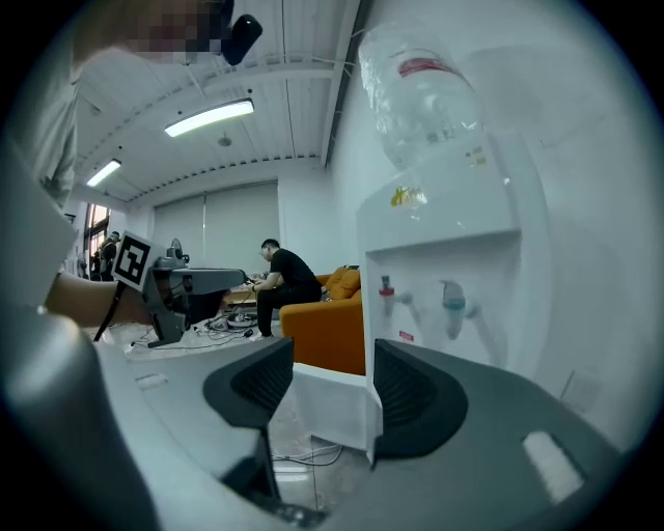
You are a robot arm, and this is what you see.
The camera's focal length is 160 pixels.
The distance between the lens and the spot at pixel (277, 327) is one hundred sixty-nine centimetres.
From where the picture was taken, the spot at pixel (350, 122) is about one hundred thirty-eight centimetres away.
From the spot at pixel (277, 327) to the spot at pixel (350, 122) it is two hundred forty-five centimetres.
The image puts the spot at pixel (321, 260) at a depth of two hundred seventy-two centimetres.
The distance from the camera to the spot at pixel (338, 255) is two hundred seventy-five centimetres.
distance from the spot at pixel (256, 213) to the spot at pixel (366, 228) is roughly three hundred eleven centimetres
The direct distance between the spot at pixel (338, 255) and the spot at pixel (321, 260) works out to thirty-two centimetres.
